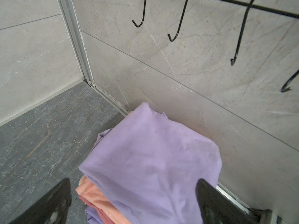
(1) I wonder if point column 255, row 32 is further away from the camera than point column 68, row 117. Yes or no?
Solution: No.
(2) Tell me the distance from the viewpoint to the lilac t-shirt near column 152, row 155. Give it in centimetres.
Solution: About 25.0 centimetres.
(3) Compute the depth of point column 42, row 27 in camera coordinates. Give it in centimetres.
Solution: About 35.3 centimetres.
